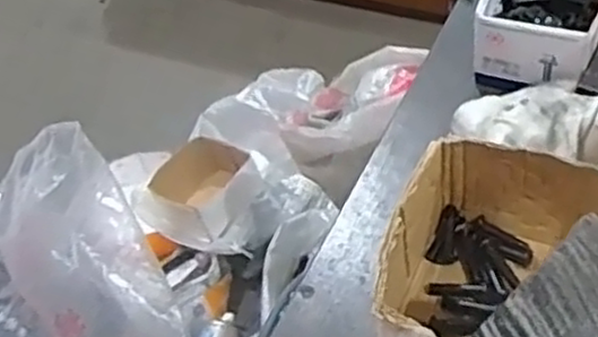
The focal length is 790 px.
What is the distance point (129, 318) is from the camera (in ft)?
3.735

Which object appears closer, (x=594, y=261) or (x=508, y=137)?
(x=594, y=261)

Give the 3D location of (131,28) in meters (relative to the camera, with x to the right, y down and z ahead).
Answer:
(-0.369, -0.312, 1.793)

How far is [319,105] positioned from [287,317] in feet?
1.550

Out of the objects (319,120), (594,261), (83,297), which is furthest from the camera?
(83,297)

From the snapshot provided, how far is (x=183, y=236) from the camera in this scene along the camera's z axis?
123.3 cm

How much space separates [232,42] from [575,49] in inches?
53.86

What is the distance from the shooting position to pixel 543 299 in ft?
1.007

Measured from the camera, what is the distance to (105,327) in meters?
1.125

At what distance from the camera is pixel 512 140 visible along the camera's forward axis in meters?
0.518

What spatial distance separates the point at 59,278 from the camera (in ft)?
3.369

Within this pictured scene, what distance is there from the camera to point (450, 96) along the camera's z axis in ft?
1.968

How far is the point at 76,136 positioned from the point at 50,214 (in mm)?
111

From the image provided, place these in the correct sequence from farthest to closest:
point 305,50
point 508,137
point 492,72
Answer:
point 305,50
point 492,72
point 508,137

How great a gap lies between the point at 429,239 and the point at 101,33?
1.374 metres

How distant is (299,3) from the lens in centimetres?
180.1

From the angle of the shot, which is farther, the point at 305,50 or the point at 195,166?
the point at 305,50

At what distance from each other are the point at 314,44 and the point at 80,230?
87.8cm

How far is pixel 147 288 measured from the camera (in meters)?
1.178

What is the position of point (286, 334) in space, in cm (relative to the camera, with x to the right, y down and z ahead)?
(-0.7, 10.2, 49.4)

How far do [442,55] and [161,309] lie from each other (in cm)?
68.7

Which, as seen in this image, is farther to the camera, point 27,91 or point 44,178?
point 27,91

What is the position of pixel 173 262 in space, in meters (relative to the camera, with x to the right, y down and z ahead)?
(-0.194, 0.147, 1.263)
